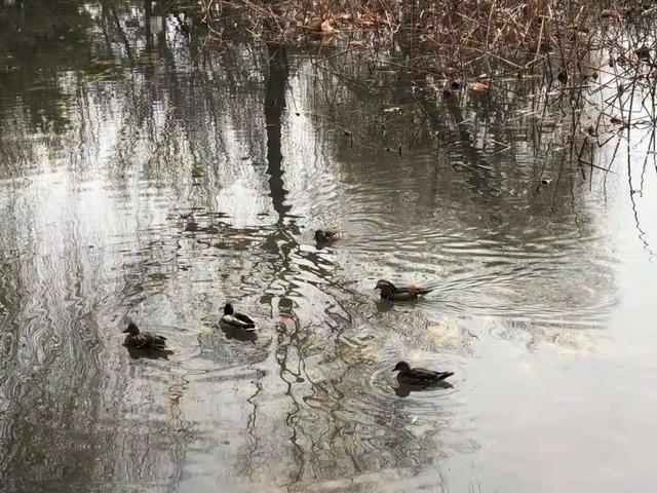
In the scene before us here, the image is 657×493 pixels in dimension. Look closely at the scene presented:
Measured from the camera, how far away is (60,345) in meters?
5.01

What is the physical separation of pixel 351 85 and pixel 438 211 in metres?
5.44

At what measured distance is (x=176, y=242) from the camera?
6512mm

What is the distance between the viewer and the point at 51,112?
10969mm

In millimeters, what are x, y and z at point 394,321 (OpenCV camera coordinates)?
(420, 478, 5094)

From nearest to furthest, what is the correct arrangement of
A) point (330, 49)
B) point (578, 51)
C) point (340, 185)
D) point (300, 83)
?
point (340, 185) → point (578, 51) → point (300, 83) → point (330, 49)

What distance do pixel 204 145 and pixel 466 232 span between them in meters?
3.83

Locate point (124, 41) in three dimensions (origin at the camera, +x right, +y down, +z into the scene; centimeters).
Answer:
(-432, -434, 1703)

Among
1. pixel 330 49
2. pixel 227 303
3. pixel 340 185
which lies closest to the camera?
pixel 227 303

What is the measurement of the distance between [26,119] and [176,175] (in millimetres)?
3522

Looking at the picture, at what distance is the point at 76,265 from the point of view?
616 cm

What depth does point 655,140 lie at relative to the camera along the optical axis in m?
8.60

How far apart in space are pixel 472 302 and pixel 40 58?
12730 mm

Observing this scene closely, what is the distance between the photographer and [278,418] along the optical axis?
420 cm

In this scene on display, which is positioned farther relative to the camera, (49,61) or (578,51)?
(49,61)

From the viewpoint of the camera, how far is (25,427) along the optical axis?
420 cm

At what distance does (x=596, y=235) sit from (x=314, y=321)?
2.55 meters

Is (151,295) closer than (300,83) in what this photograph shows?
Yes

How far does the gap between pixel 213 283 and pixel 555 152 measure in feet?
14.2

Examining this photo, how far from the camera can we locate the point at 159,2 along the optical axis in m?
22.8

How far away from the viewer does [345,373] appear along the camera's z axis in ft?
14.9

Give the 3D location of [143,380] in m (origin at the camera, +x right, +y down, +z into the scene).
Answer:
(-1.06, 0.77, 4.60)

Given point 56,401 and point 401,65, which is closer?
point 56,401
